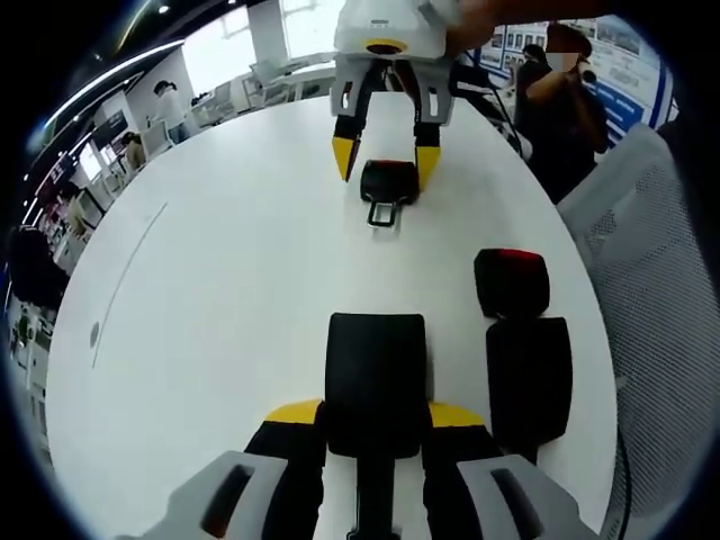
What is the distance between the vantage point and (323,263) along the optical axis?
0.177 meters

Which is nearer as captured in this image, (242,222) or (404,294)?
(404,294)

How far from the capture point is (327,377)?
0.105 metres

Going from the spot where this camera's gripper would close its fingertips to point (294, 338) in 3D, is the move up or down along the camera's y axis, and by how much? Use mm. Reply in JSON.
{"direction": "up", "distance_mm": 25}

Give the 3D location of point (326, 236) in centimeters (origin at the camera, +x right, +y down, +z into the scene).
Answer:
(-3.6, -4.1, 19.1)

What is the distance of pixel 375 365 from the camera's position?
4.19 inches

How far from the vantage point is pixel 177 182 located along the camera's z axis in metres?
0.292

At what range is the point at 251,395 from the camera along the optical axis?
129 millimetres

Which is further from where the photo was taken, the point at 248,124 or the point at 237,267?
the point at 248,124

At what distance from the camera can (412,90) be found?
0.529 feet

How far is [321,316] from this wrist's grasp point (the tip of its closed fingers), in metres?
0.066

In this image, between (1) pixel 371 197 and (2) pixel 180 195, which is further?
(2) pixel 180 195

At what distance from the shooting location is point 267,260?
7.17 inches

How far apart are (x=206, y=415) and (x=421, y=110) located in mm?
293

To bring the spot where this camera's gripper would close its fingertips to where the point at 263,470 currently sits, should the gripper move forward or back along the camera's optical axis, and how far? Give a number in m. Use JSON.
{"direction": "back", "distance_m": 0.067}

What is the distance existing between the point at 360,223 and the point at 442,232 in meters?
0.069

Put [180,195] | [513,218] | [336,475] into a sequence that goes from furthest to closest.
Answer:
1. [180,195]
2. [513,218]
3. [336,475]

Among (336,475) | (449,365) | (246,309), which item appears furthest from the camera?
(246,309)

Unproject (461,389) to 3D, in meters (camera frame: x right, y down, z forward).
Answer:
(0.055, 0.062, 0.127)

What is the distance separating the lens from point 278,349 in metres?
0.145

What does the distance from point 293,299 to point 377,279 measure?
62mm

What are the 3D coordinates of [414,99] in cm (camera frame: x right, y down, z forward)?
(4.0, -17.0, 16.5)

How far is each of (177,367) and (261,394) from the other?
0.282 feet

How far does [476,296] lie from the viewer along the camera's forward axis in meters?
0.158

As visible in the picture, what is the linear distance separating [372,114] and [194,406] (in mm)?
483

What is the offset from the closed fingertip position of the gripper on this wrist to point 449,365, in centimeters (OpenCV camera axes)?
(4.5, -1.0, 2.0)

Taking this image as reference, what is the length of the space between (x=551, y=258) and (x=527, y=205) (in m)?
0.072
